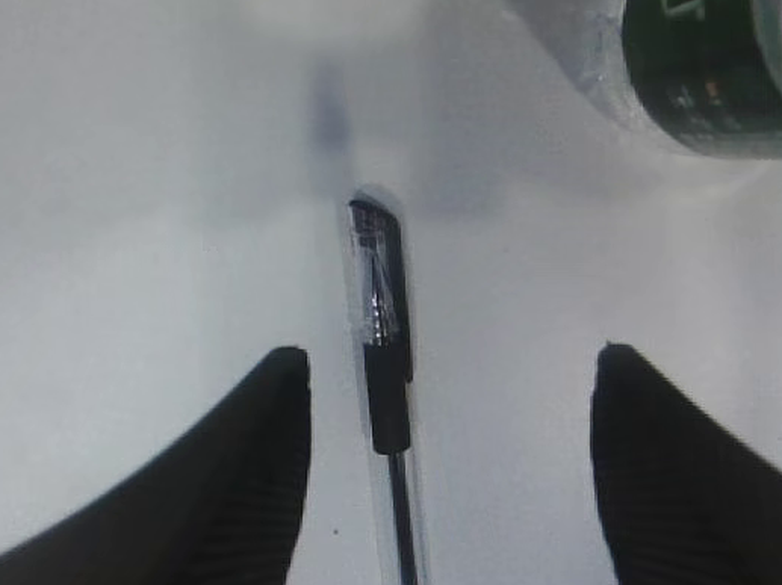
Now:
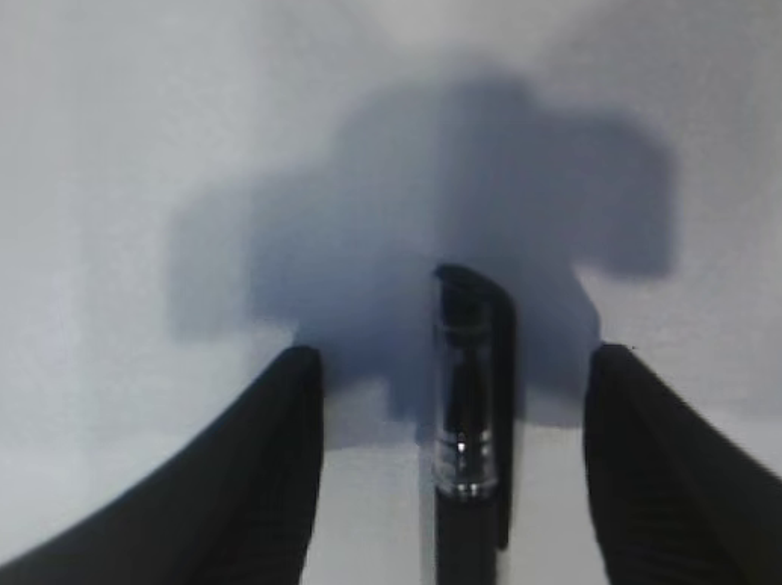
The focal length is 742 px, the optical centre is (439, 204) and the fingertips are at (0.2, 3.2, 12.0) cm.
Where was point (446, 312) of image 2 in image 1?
[357, 225]
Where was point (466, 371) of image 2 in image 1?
[373, 258]
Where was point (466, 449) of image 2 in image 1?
[378, 311]
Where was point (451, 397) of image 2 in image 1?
[367, 279]
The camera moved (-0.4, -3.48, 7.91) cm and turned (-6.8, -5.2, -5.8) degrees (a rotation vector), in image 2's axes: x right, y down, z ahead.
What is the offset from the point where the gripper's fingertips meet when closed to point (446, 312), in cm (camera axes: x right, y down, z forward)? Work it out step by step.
Match in image 1: (357, 225)
Lens distortion: small
With the camera's turn undone = (357, 225) rotated by (6.8, 5.2, 5.8) degrees = (427, 132)
Parallax in y = 132 - 312 = -180 px
Pixels from centre = 132 - 204 = -72 px
Depth = (focal length · move down - pixels from centre · move ahead) / parallax = (742 · (-3.48) - (-72) · 7.91) / (-180) = (-2582.16 - (-569.52)) / (-180) = -2012.64 / (-180) = 11.2 cm
Right of the camera = (x - centre x) · depth / focal length = (446 - 439) · 11.2 / 742 = 0.1 cm
Down from the camera = (y - centre y) · depth / focal length = (312 - 204) · 11.2 / 742 = 1.6 cm
From the fingertips = (right, down, depth) - fingertips = (0.1, 1.6, 11.2) - (0.2, 3.2, 12.0) = (-0.1, -1.6, -0.8) cm
Between the fingers? maybe
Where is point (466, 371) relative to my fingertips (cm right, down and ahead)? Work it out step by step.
Match in image 1: (373, 258)
Lens distortion: small
With the camera's turn undone = (373, 258) rotated by (6.8, 5.2, 5.8) degrees = (440, 166)
Parallax in y = 166 - 371 = -205 px
Pixels from centre = 166 - 204 = -38 px
Depth = (focal length · move down - pixels from centre · move ahead) / parallax = (742 · (-3.48) - (-38) · 7.91) / (-205) = (-2582.16 - (-300.58)) / (-205) = -2281.58 / (-205) = 11.1 cm
Right of the camera = (x - centre x) · depth / focal length = (466 - 439) · 11.1 / 742 = 0.4 cm
Down from the camera = (y - centre y) · depth / focal length = (371 - 204) · 11.1 / 742 = 2.5 cm
From the fingertips = (right, down, depth) - fingertips = (0.4, 2.5, 11.1) - (0.2, 3.2, 12.0) = (0.2, -0.7, -0.9) cm
Between the fingers? yes
